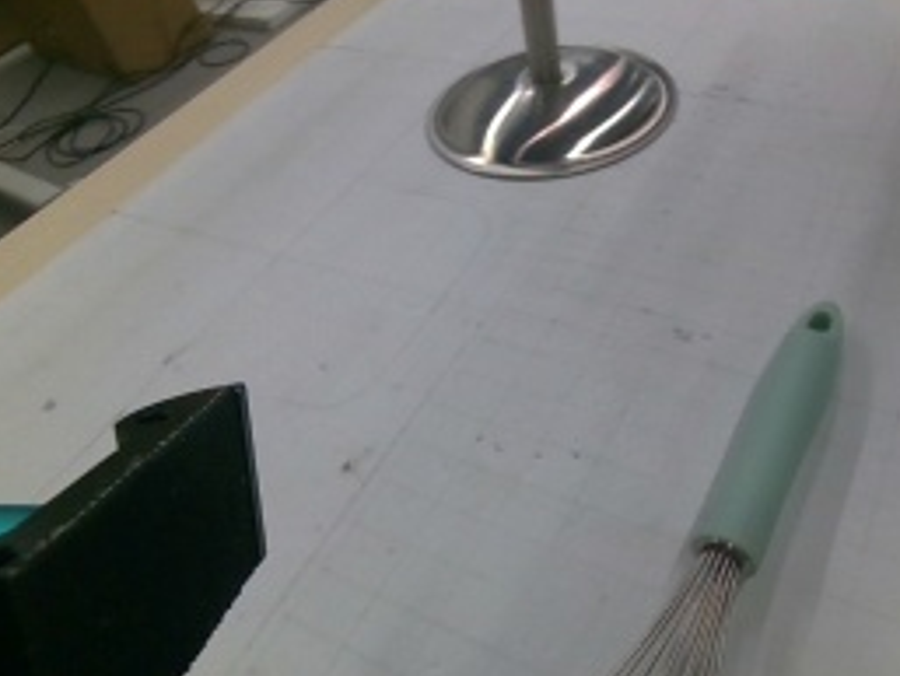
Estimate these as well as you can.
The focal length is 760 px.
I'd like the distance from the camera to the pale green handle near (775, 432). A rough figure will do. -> From the lens, the pale green handle near (775, 432) is about 0.26 m away.
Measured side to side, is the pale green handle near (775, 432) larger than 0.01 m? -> yes
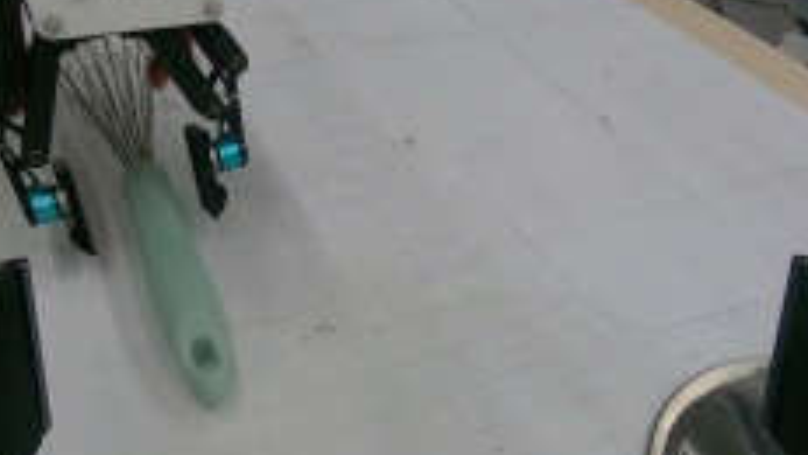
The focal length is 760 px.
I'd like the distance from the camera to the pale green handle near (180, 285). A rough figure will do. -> From the lens, the pale green handle near (180, 285) is about 0.30 m away.
